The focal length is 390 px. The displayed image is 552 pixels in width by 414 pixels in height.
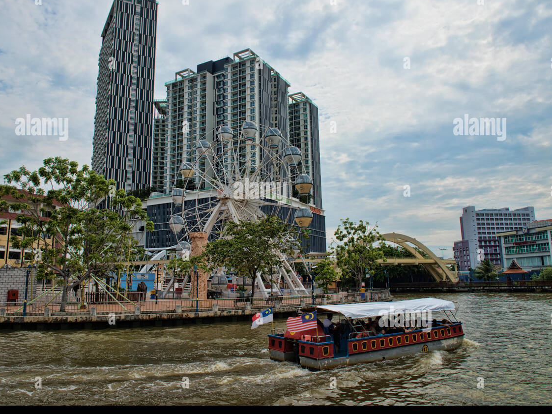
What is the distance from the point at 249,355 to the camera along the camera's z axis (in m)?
18.3

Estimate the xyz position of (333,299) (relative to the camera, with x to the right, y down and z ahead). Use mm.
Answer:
(5919, 9584, 40640)

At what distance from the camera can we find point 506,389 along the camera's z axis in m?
13.5

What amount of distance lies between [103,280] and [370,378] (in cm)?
3250

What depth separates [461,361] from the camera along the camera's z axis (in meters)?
17.7

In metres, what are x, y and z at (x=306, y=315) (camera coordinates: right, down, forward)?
(1.30, 4.58, 16.56)

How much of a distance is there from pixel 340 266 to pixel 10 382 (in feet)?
140

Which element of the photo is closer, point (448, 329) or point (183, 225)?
point (448, 329)

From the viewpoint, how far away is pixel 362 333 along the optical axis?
1715 centimetres

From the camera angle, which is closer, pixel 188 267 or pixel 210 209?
pixel 188 267

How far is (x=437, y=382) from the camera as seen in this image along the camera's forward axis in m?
14.3

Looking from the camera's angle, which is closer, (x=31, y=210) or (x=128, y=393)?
(x=128, y=393)

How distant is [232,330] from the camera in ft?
88.5

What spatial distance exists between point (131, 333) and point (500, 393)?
21.0m

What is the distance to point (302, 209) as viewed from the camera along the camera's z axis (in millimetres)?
46543

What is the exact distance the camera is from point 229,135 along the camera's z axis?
4469 cm

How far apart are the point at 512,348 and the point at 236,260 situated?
73.2 feet

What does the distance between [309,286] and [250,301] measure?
25.2 m

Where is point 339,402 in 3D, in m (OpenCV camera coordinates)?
(1.91, 5.91, 11.83)

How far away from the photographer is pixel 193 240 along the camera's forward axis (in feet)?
131

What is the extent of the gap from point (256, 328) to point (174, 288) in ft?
69.3
